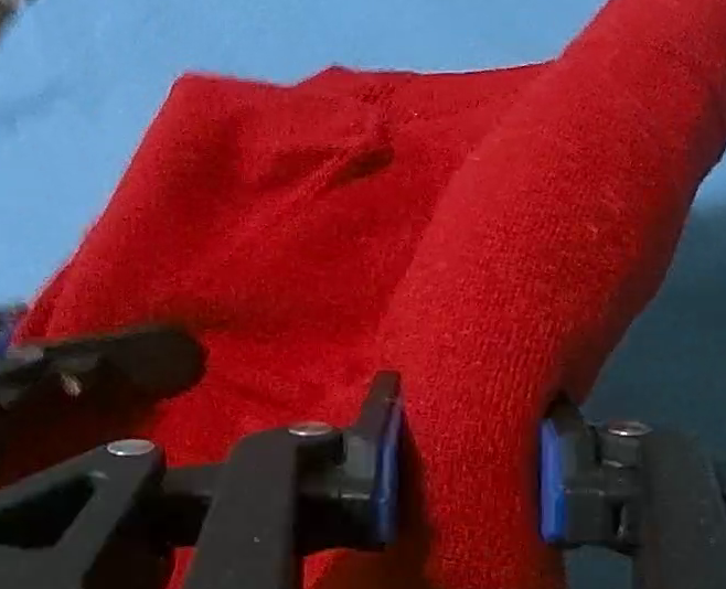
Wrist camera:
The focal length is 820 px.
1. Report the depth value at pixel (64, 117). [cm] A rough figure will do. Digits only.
68
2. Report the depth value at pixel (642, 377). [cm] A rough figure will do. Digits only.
30
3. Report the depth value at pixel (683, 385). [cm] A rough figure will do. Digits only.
29
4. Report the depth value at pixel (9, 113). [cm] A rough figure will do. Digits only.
74
